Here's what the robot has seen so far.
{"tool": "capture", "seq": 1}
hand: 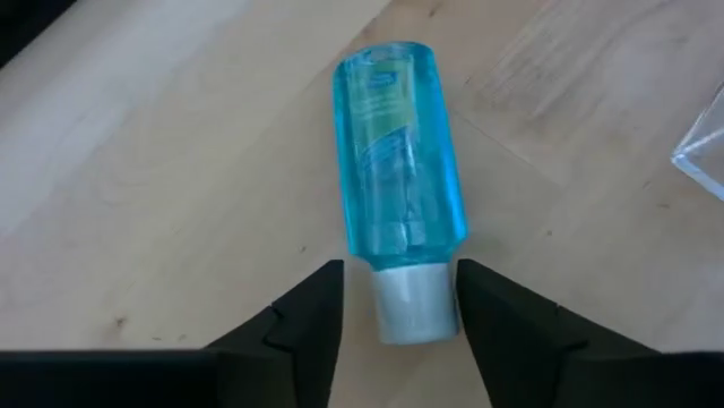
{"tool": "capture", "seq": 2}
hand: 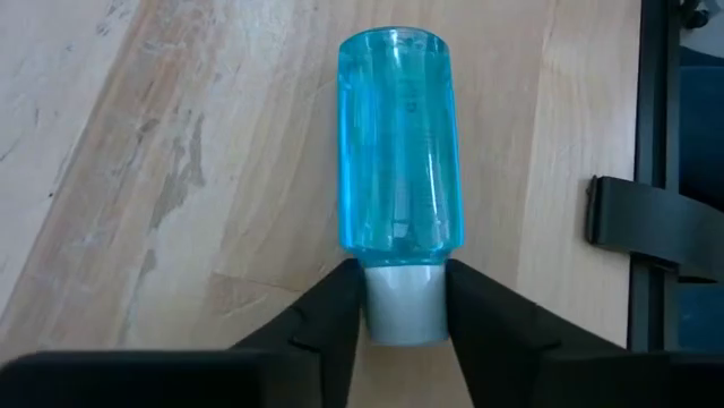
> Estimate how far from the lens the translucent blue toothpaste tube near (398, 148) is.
3.7 in
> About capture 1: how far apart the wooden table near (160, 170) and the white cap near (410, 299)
4.0 in
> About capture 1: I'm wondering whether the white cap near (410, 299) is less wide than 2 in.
yes
